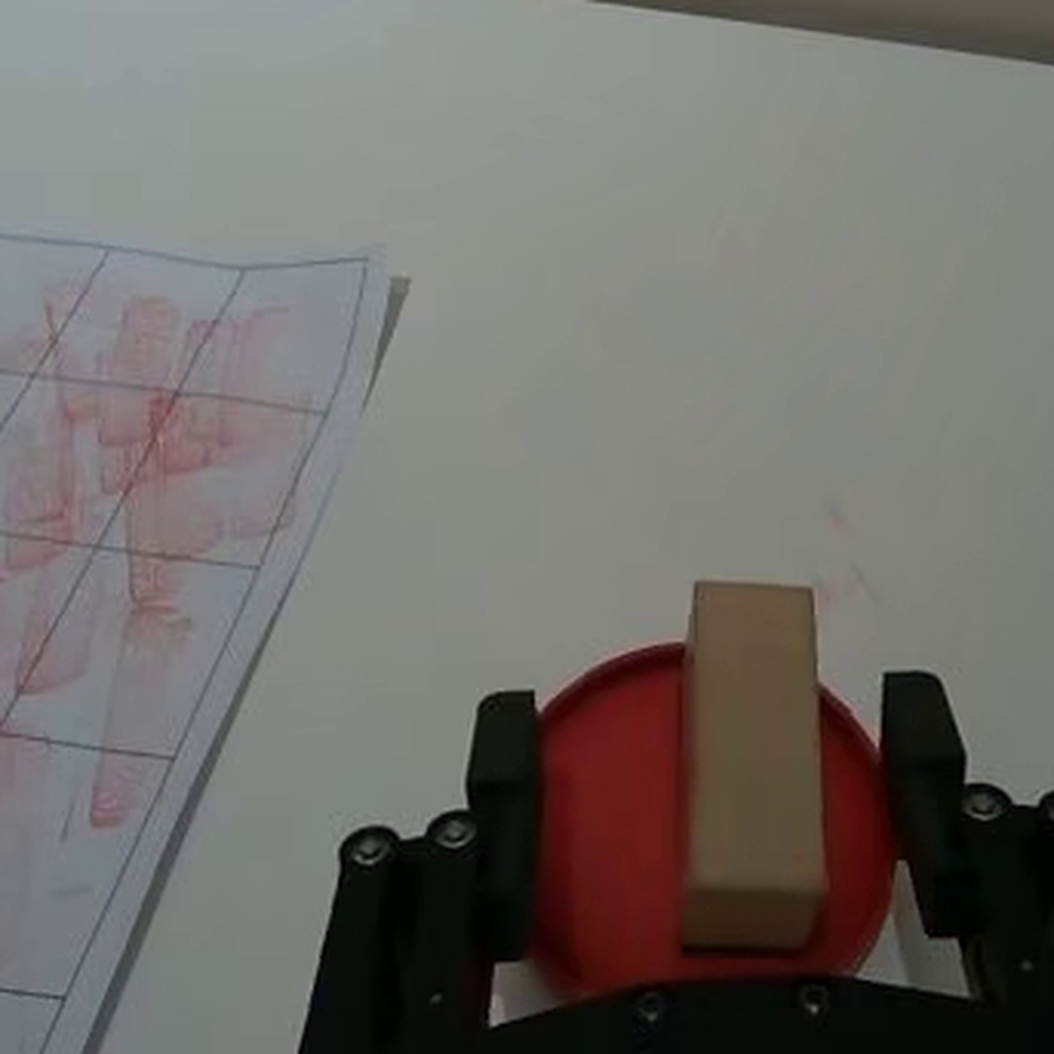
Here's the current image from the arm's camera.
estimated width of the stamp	17 mm.
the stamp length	47 mm.
